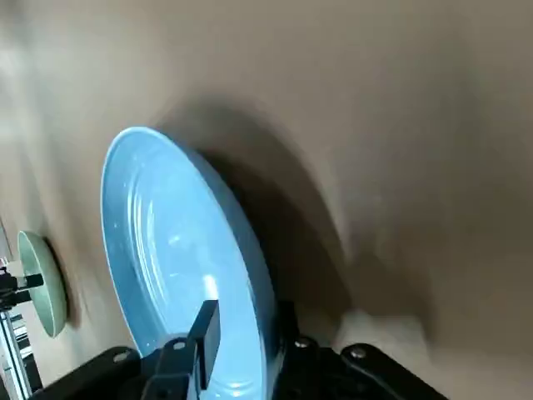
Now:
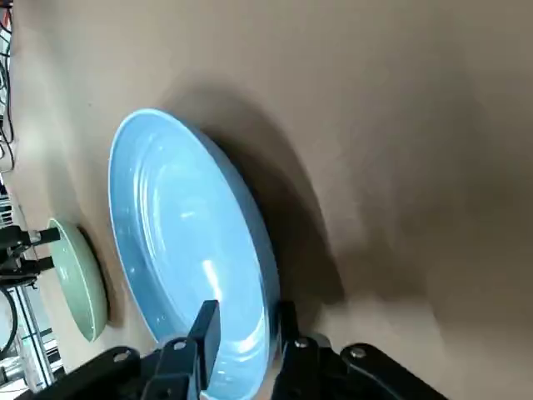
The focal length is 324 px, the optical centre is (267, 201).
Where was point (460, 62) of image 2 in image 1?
[288, 145]
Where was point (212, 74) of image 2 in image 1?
[148, 114]
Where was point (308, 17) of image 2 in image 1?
[207, 90]
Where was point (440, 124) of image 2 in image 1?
[280, 183]
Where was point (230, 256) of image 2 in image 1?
[160, 261]
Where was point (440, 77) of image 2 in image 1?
[280, 152]
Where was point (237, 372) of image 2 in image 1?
hidden
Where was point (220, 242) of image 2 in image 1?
[153, 248]
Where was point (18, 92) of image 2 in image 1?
out of view
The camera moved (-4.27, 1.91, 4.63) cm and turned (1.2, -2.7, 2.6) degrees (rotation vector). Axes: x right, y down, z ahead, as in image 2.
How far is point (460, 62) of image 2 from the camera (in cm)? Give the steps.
In image 1: (288, 145)
Lens distortion: small
Corrected for the turn = (288, 145) rotated by (-1.2, 2.7, -2.6) degrees = (301, 151)
Disparity in x = 301 - 460 = -159 px
Pixels from centre = 301 - 267 = 34 px
Depth = (focal length · move right - pixels from centre · move ahead) / disparity = (324 · (-4.27) - 34 · 4.63) / (-159) = (-1383.48 - 157.42) / (-159) = -1540.9 / (-159) = 9.7 cm
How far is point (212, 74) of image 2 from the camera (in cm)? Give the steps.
In image 1: (148, 114)
Lens distortion: small
Corrected for the turn = (148, 114) rotated by (-1.2, 2.7, -2.6) degrees = (162, 128)
Disparity in y = 128 - 74 = 54 px
Pixels from centre = 128 - 201 = -73 px
Depth = (focal length · move down - pixels from centre · move ahead) / disparity = (324 · 1.91 - (-73) · 4.63) / 54 = (618.84 - (-337.99)) / 54 = 956.83 / 54 = 17.7 cm
